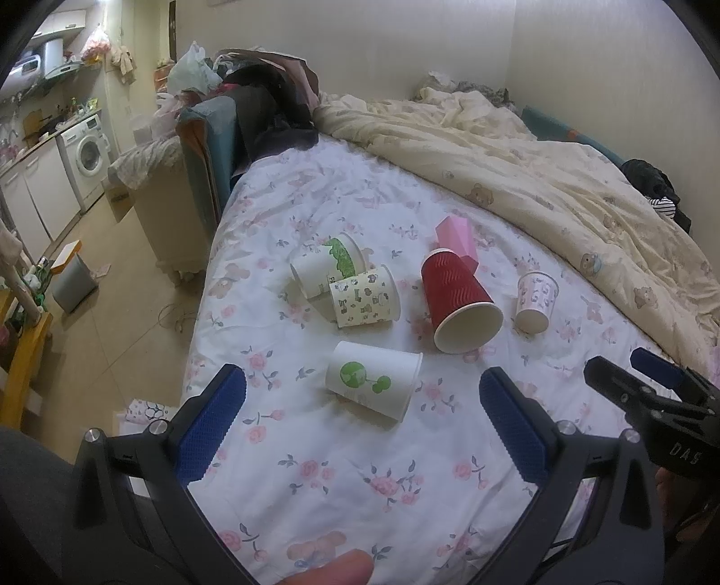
Q1. To crop the small pink-patterned cup seen at <535, 299> out of this picture while leaving the green-leaf cup seen at <328, 267> in, which edge, right or left, should the crop come from?
a: right
b: left
A1. a

Q2. As the camera sees it, on which side, right or left, is the pink cup seen at <455, 236> free to be touched without a sideways swipe also catching the green-leaf cup seen at <328, 267>?
a: right
b: left
A2. a

Q3. Does a tool sliding straight from the small pink-patterned cup seen at <535, 299> to the panda-print cup seen at <364, 299> move toward the image's right edge?
a: no
b: yes
A3. a

